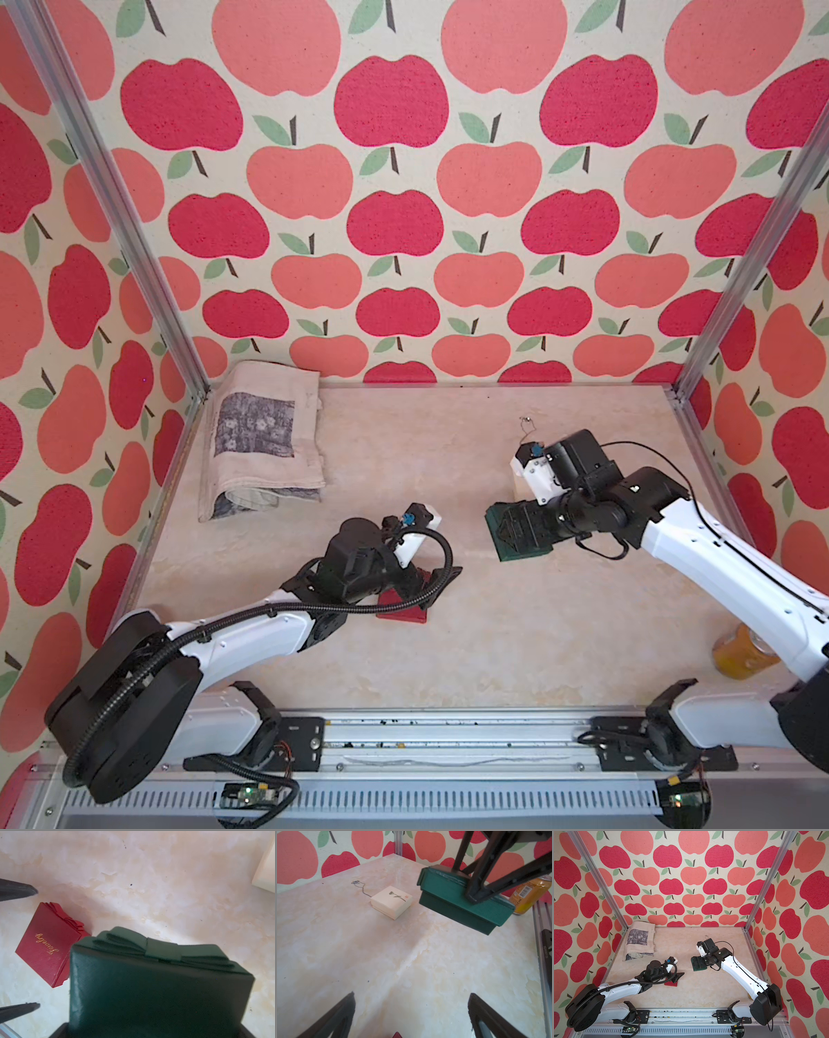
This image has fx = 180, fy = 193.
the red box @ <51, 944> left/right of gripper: left
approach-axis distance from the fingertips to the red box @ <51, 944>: 16cm
